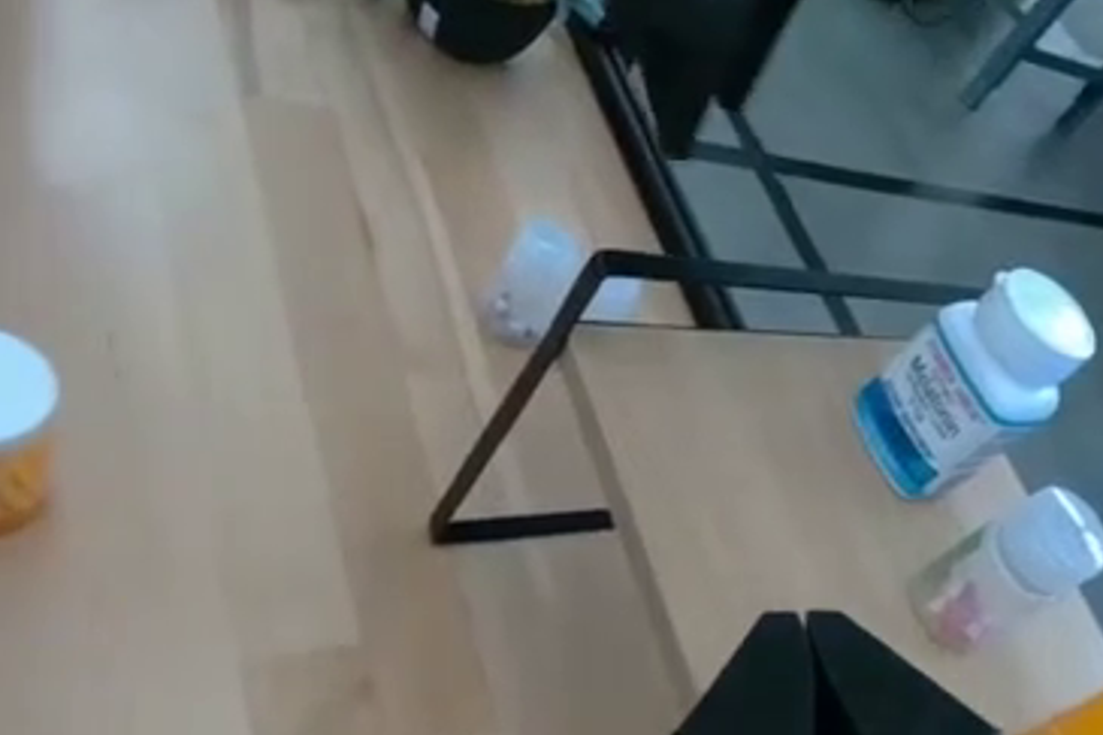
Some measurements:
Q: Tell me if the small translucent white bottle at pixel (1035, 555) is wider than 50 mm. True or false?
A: false
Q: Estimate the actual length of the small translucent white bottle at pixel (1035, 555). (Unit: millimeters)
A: 67
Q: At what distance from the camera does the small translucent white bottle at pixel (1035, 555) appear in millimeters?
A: 308
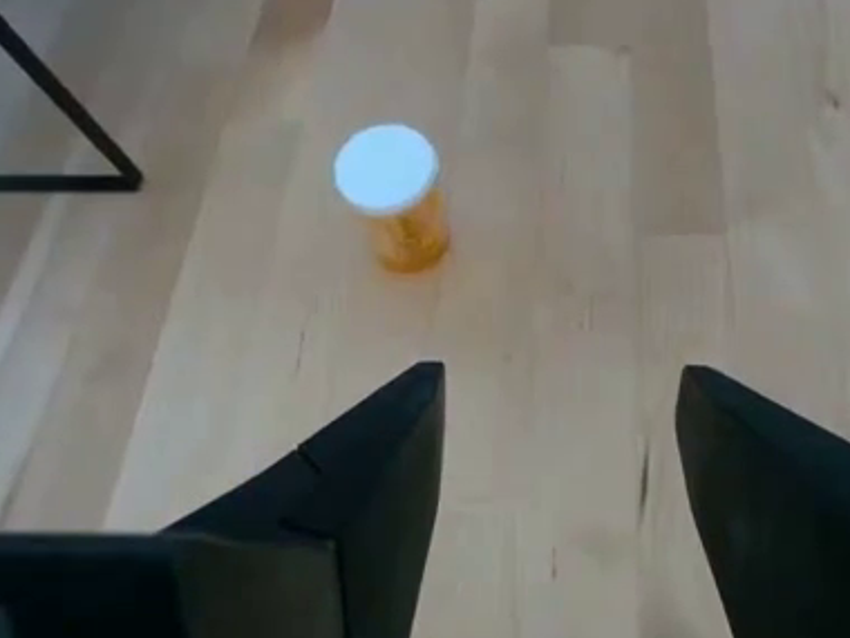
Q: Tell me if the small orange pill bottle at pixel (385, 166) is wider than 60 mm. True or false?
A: false
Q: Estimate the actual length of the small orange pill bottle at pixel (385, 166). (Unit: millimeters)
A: 73
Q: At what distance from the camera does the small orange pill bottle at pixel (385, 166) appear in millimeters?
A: 320
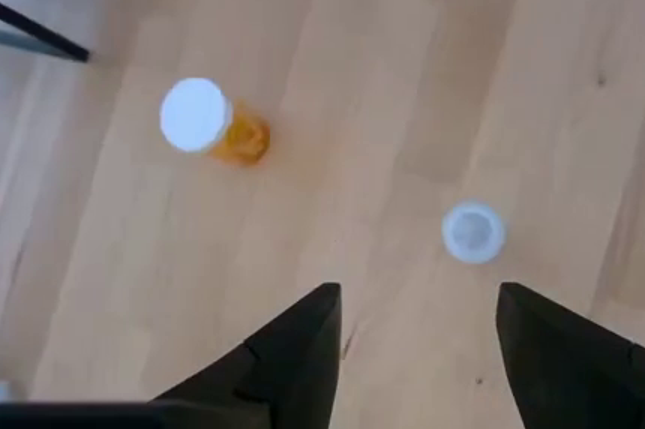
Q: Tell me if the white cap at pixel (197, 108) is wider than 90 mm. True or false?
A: false
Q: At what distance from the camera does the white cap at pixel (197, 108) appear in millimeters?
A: 292
